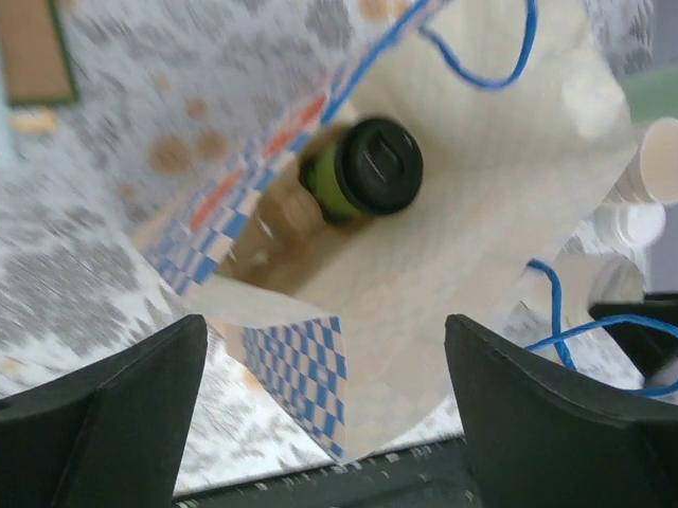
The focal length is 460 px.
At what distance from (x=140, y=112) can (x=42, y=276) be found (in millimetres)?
173

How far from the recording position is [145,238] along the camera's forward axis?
1.412ft

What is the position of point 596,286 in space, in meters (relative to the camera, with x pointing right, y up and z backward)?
(0.239, -0.030, -0.420)

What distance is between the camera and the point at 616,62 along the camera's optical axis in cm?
69.4

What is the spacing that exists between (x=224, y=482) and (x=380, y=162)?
362 mm

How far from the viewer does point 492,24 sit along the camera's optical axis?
309 millimetres

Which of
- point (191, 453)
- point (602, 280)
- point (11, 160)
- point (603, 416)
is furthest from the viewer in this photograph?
point (191, 453)

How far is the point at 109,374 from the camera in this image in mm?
90

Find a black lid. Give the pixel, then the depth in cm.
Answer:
(364, 169), 38.2 cm

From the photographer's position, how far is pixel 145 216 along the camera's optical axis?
432 mm

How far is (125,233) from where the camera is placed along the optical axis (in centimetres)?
42.5

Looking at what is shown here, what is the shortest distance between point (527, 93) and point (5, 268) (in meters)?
0.44

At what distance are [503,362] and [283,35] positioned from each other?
0.47 meters

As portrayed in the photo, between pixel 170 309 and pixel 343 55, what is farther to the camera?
pixel 343 55

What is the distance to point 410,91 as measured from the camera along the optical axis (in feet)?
1.31

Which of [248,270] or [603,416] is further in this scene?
[248,270]

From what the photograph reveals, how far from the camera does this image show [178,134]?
1.448 feet

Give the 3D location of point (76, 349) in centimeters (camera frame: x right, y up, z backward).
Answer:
(-24.0, -8.8, -41.2)
